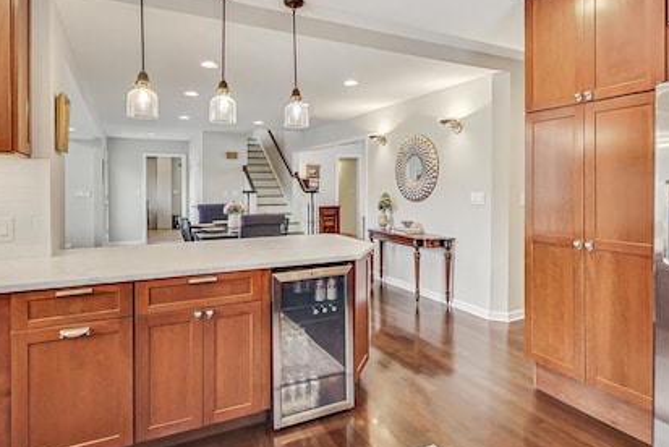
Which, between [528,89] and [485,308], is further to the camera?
[485,308]

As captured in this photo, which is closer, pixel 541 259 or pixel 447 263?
pixel 541 259

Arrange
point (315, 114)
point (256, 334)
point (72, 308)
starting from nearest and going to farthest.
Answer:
point (72, 308) → point (256, 334) → point (315, 114)

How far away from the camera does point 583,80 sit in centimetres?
248

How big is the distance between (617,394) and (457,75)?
3175mm

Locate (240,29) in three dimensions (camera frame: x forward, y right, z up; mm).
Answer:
(3076, -699, 1446)

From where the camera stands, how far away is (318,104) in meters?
5.83

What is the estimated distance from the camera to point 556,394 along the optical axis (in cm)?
279

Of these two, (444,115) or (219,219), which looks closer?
(444,115)

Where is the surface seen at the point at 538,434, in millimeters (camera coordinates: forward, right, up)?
(2397, 1124, -1158)

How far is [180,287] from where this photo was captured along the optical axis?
2146mm

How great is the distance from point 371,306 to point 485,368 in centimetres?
176

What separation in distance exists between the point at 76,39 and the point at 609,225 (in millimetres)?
3954

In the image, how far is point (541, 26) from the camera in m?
2.72

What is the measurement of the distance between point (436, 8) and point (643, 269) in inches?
83.7

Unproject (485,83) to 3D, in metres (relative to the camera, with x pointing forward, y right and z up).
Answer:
(4.35, 1.56, 1.46)

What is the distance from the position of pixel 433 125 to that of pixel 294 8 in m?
2.67

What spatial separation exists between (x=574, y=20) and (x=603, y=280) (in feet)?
5.10

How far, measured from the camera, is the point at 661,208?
79.6 inches

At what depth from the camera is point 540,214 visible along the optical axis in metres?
2.78

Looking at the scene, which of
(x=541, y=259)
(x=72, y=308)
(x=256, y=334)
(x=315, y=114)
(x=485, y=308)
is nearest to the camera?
(x=72, y=308)

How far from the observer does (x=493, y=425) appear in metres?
2.49

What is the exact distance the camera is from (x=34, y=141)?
2.32 meters
